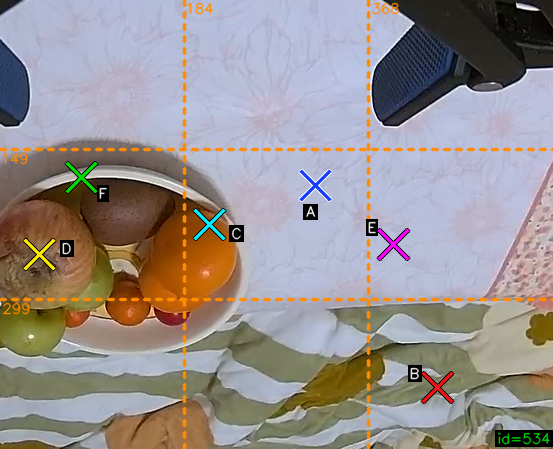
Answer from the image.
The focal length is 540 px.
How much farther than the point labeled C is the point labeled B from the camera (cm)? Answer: 61.9 cm.
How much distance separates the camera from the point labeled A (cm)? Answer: 40.6 cm.
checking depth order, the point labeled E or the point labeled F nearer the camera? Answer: The point labeled F.
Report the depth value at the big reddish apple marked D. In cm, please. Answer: 31.1 cm.
